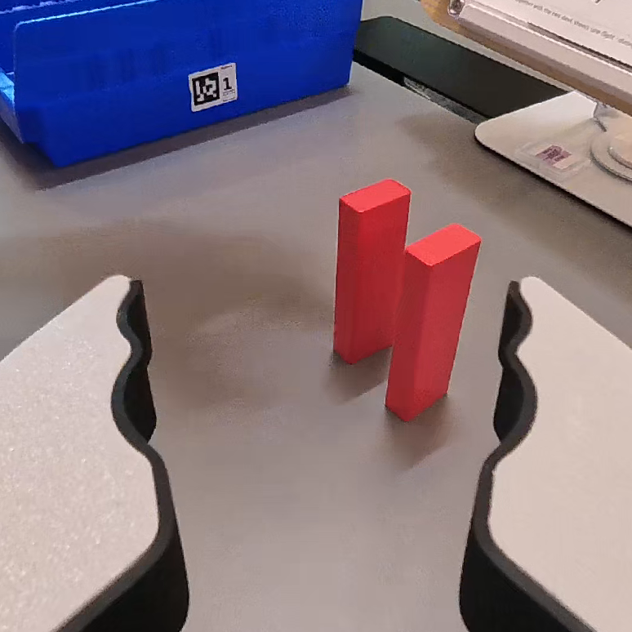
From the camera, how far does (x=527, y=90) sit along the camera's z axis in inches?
22.82

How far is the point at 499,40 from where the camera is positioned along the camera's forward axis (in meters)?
0.399

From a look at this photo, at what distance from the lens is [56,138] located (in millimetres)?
452

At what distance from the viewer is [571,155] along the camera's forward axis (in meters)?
0.477

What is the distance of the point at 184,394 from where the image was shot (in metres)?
0.315
